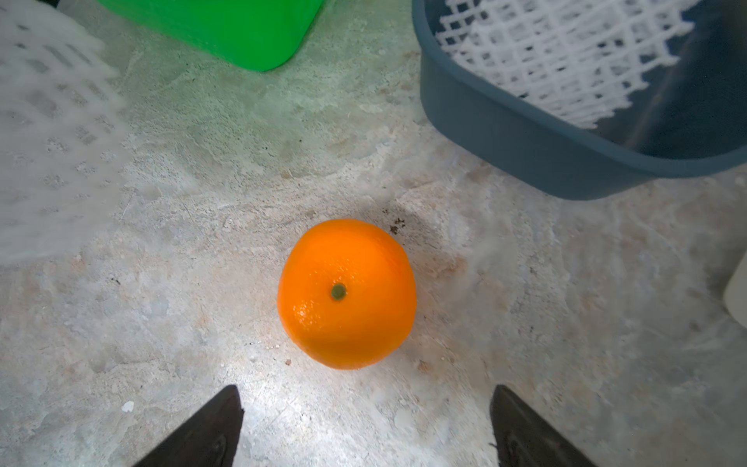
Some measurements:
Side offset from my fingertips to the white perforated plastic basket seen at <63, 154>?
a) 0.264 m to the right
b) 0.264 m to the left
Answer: b
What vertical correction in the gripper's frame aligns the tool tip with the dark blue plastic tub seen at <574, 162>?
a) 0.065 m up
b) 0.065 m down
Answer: a
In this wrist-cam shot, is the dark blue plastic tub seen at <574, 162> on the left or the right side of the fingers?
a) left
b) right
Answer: b
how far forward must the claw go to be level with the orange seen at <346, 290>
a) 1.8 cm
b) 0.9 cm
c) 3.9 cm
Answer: c
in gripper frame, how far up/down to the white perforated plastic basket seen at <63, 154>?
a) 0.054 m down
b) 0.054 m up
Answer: b
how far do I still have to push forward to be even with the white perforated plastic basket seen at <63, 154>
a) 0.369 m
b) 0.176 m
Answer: b
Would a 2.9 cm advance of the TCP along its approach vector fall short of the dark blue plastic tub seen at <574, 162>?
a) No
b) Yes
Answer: b
